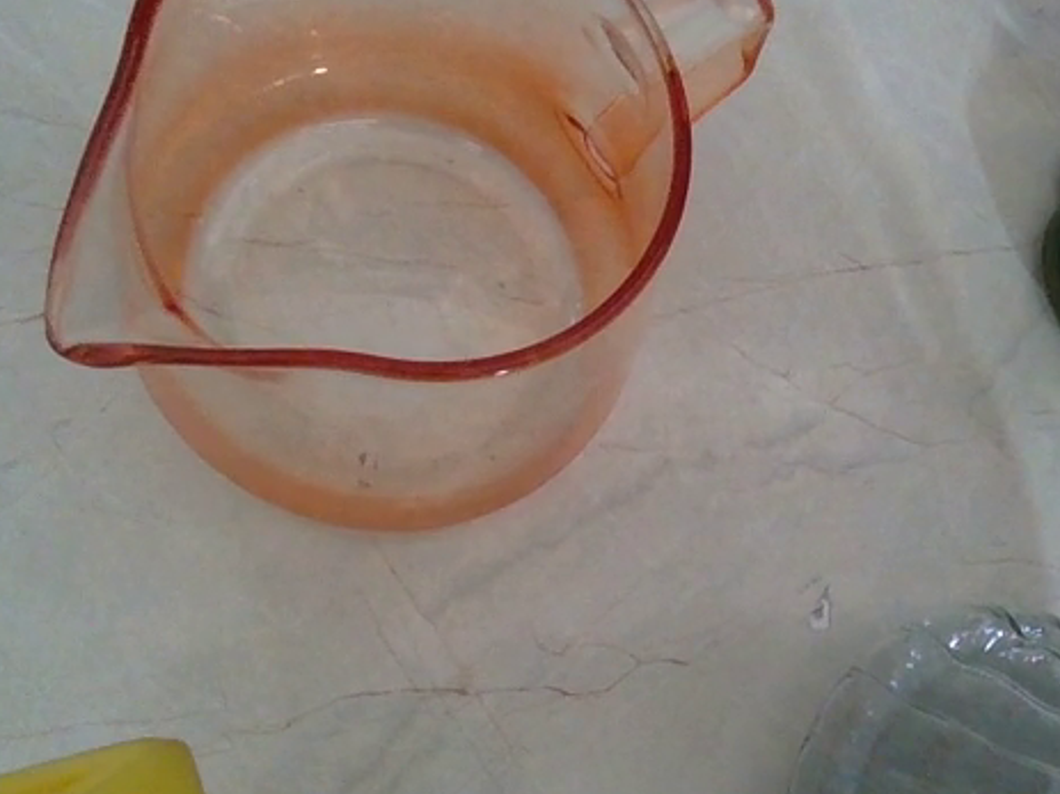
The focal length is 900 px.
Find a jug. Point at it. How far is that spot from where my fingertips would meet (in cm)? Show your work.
Where the fingertips would meet: at (651, 787), depth ≈ 9.3 cm
Jug: at (374, 213), depth ≈ 20.1 cm
Ahead = object depth - fingertip depth = 20.1 - 9.3 = 10.8 cm
Right of the fingertips ≈ -6.1 cm
Down from the fingertips ≈ -8.8 cm
Distance = √(ahead² + right² + down²) = √(10.8² + (-6.1)² + (-8.8)²) = 15.2 cm
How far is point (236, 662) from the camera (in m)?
0.180
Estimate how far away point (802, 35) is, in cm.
24.5
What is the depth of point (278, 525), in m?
0.186
